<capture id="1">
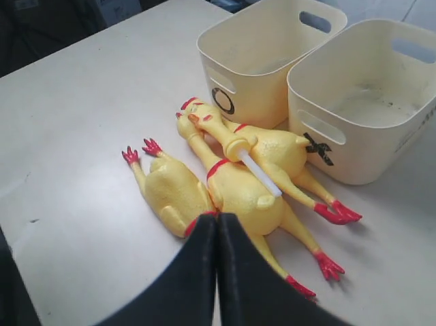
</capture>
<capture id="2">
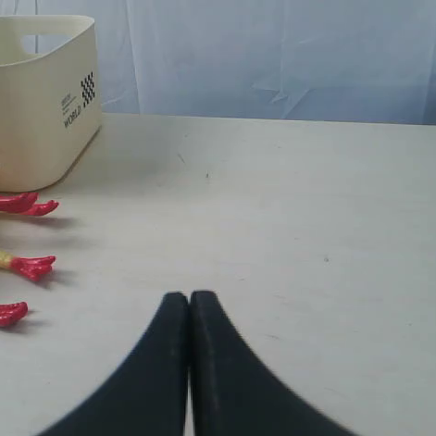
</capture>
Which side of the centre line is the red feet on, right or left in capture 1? Right.
